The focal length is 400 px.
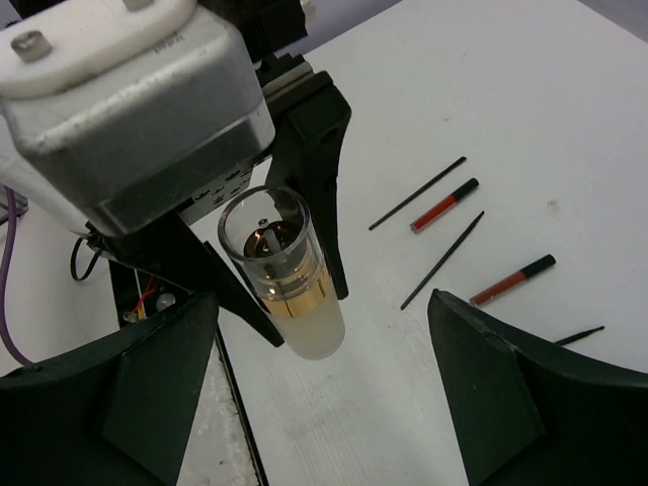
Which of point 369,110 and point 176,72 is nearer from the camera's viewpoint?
point 176,72

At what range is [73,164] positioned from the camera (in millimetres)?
69

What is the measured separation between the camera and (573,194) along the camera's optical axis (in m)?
0.474

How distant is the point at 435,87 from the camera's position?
1.985 ft

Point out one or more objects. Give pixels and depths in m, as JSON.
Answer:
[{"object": "beige bottle", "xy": [289, 285], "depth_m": 0.157}, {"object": "white table", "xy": [527, 101], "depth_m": 0.551}]

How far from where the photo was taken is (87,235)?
46.4cm

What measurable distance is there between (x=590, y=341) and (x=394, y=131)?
1.196 feet

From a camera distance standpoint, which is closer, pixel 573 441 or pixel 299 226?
pixel 573 441

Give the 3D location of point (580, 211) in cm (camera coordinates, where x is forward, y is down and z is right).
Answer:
(46.3, -3.6, 30.5)

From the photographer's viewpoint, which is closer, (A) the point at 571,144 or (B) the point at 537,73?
(A) the point at 571,144

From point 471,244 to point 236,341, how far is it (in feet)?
1.032

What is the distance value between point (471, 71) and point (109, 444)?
0.661 meters

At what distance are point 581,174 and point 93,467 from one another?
56.1cm

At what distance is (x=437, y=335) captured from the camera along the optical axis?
138mm

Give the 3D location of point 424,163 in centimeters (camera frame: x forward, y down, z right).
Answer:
(54.9, -10.7, 14.4)

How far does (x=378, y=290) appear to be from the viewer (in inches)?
19.10

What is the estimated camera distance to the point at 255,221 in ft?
0.499

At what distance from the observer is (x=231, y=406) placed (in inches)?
18.41
